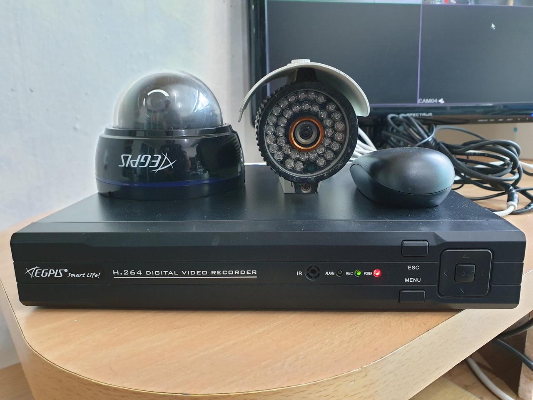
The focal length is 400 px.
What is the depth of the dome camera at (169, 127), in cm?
29.0
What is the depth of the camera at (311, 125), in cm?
28.1
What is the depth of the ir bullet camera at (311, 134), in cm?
28.1
